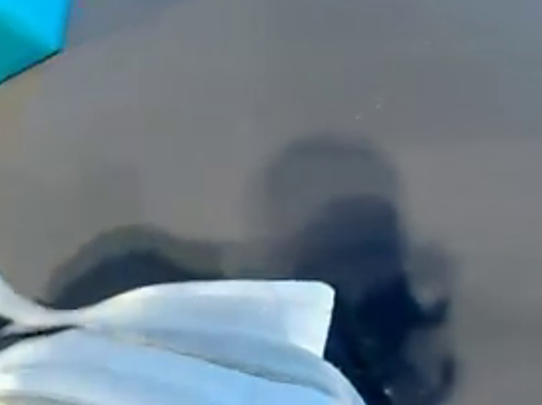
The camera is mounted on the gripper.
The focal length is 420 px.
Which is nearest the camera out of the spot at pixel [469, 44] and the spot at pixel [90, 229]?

The spot at pixel [469, 44]

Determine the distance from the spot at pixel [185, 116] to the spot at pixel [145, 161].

0.049 metres

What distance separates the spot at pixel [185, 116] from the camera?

0.336 metres

